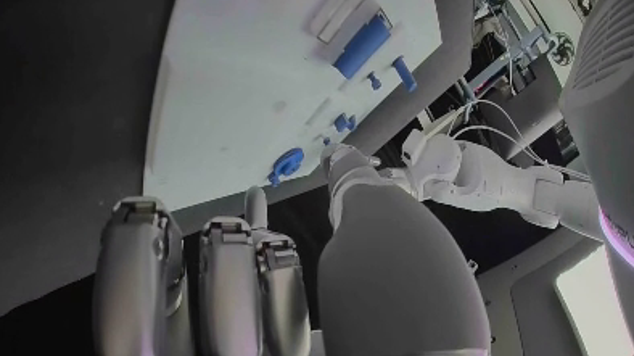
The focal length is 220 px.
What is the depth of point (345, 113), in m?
0.34
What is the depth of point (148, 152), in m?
0.17
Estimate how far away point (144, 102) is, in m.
0.13
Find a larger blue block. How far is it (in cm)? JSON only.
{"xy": [361, 47], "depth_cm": 18.3}
